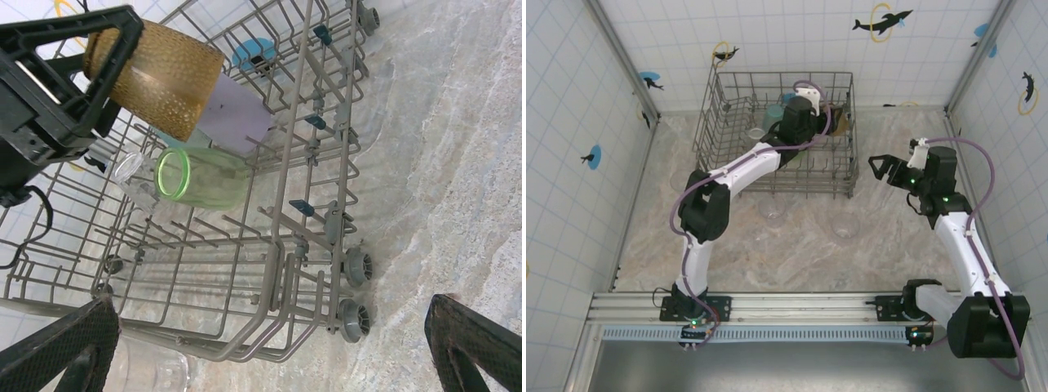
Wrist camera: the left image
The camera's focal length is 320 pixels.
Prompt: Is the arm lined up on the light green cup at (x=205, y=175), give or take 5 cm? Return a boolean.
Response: False

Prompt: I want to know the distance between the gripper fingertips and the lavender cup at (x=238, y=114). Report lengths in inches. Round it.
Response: 13 in.

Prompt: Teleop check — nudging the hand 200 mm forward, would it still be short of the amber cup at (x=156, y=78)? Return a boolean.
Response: False

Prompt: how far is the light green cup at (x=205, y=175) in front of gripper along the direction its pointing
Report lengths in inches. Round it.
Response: 11 in.

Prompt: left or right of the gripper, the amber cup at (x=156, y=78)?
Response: Left.

